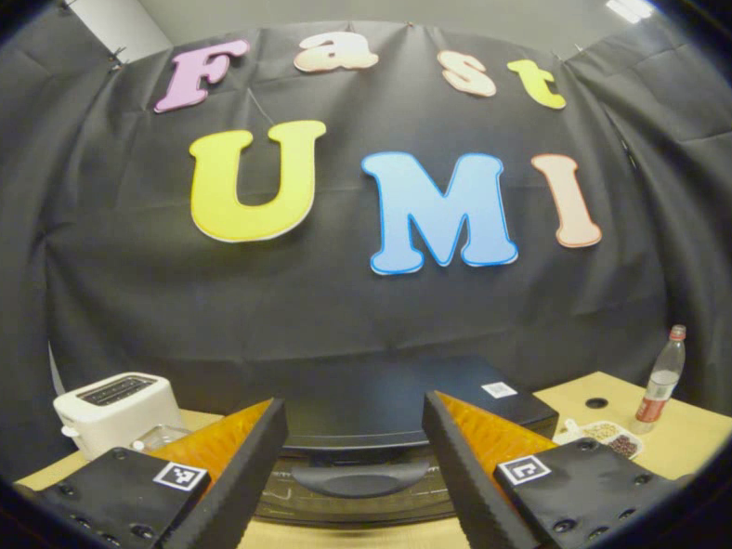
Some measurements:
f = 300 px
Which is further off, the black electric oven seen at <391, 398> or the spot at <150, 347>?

Farther: the spot at <150, 347>

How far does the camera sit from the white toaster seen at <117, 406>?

281 mm.

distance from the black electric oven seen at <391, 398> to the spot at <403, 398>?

My estimate is 15 mm.

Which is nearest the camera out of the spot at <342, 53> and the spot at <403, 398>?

Pretty sure it's the spot at <403, 398>.

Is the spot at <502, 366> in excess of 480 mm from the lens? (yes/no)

yes

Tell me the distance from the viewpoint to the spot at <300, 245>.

I'd say 627 mm.

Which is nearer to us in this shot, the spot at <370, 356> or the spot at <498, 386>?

Going with the spot at <498, 386>.

